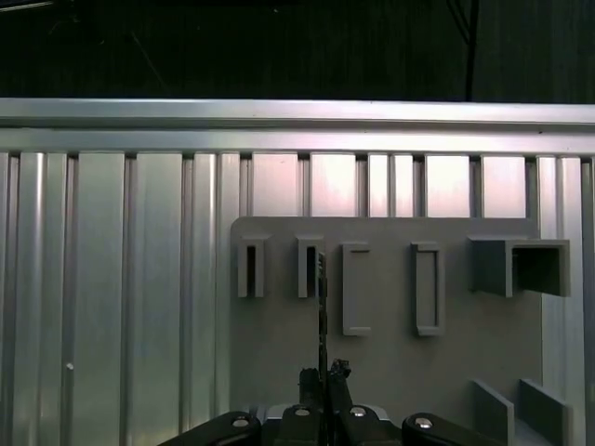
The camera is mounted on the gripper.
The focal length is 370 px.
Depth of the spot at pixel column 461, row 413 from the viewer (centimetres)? I'd estimate 24.1 cm.
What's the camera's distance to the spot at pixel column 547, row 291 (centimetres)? Estimated at 22.0 cm.
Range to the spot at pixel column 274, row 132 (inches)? Depth: 9.8 in.
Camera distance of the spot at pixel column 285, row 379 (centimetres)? About 24.0 cm.
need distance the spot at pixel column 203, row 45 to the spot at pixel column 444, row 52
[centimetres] 70.5 cm
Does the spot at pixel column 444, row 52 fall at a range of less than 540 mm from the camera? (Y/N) N
